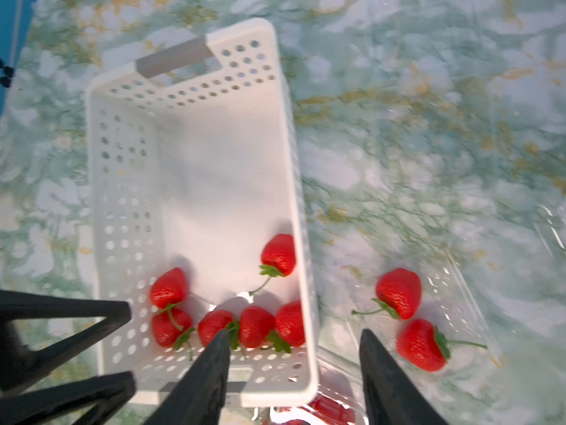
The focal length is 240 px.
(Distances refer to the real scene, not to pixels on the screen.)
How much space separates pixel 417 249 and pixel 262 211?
168mm

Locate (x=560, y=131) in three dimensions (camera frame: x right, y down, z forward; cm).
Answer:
(25.9, -7.0, 21.6)

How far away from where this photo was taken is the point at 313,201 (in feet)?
0.87

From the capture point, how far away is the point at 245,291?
0.909ft

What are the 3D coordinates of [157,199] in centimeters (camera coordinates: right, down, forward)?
(-16.4, -1.7, 31.1)

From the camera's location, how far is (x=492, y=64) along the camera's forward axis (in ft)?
0.76

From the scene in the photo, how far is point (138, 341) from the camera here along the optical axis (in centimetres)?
27.3

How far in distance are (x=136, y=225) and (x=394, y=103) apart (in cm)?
32.1

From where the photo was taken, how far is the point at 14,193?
1.224 ft

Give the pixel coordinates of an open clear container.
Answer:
(464, 290)

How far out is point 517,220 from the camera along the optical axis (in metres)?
0.22

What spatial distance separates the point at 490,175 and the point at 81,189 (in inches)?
19.78

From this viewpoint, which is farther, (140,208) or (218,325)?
(140,208)

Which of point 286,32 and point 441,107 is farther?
point 286,32

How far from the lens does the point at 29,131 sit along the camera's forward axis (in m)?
0.38

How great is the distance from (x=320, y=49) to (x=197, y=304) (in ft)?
1.04

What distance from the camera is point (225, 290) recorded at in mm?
282
